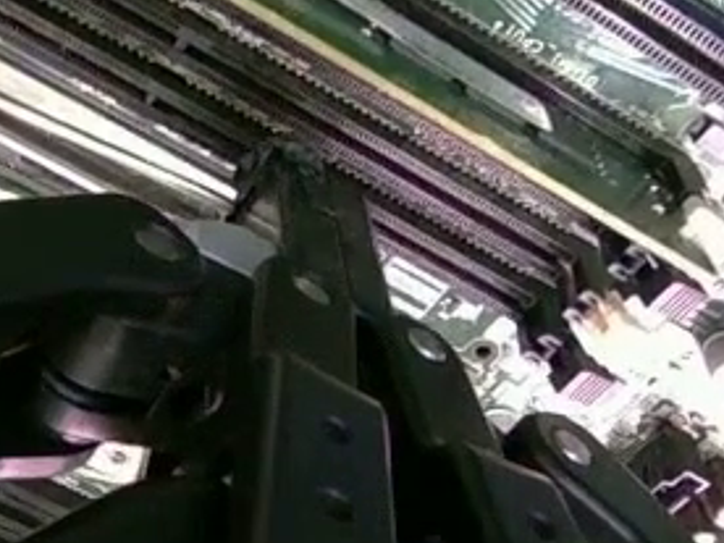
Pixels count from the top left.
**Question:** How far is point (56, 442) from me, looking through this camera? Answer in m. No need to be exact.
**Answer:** Around 0.11m.

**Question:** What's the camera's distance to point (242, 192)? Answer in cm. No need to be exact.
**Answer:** Around 16cm.

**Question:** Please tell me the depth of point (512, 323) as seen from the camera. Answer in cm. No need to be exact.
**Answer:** About 19cm.

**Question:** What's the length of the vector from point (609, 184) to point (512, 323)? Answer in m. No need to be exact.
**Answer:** Roughly 0.05m in a straight line.

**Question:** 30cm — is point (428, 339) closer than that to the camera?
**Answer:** Yes.

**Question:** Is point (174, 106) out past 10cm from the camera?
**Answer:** Yes.

